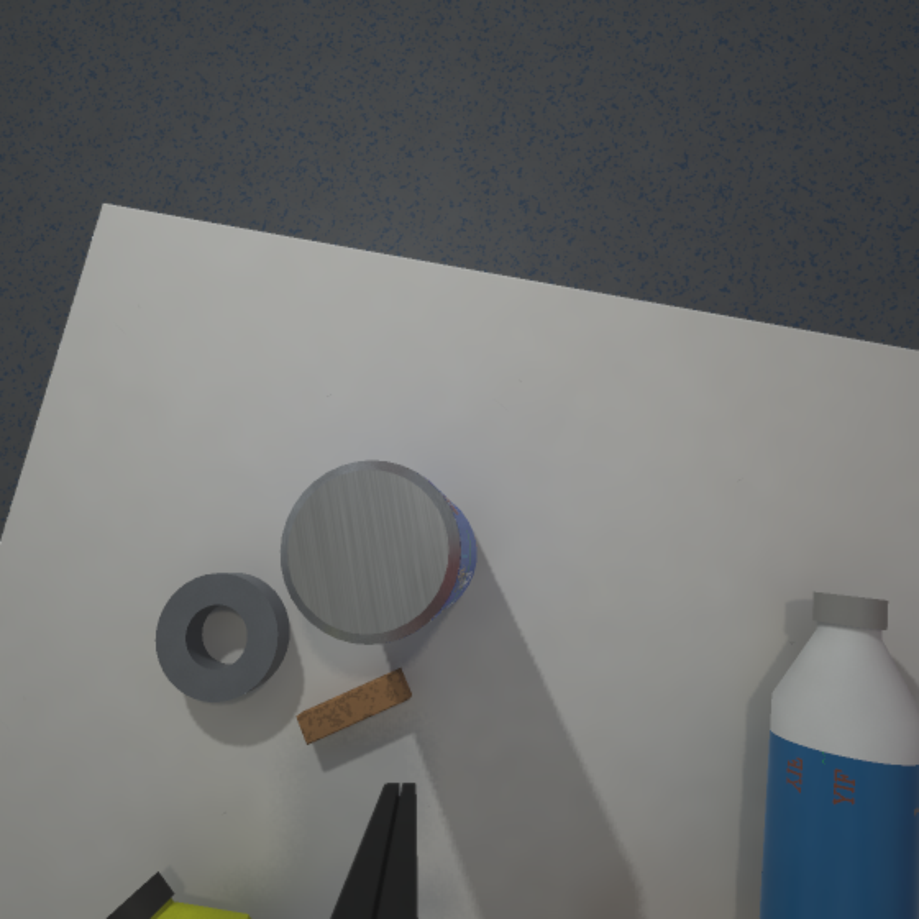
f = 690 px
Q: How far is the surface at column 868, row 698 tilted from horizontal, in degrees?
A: 29°
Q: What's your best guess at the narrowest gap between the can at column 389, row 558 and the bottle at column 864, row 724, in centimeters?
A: 14.9cm
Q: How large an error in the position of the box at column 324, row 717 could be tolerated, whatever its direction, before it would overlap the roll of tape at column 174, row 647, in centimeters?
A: 2.4cm
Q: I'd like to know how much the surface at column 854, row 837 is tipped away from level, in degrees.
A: 15°
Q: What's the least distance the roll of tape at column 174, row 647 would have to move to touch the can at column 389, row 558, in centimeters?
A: 4.2cm
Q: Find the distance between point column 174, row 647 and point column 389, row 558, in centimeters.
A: 17.0cm
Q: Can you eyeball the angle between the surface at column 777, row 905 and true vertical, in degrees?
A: 17°
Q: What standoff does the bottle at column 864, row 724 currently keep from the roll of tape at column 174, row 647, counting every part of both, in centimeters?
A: 23.7cm
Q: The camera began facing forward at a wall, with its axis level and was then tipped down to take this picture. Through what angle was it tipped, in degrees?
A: 81°
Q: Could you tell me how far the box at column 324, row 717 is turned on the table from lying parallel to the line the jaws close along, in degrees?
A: 23°
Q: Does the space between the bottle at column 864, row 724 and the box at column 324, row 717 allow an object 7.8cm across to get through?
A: yep
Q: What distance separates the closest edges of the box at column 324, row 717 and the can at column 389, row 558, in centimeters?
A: 2.6cm
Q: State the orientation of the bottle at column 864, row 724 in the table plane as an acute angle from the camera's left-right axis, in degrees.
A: 83°
